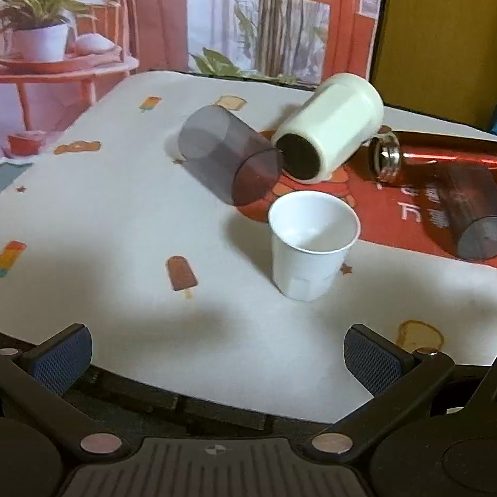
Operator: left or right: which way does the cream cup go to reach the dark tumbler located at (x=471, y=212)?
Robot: right
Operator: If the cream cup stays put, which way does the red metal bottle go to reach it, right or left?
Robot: left
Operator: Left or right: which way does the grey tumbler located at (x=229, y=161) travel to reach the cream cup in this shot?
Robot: right
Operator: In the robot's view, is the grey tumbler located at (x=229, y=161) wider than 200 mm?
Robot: no
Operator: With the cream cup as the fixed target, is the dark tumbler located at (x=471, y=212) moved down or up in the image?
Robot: up
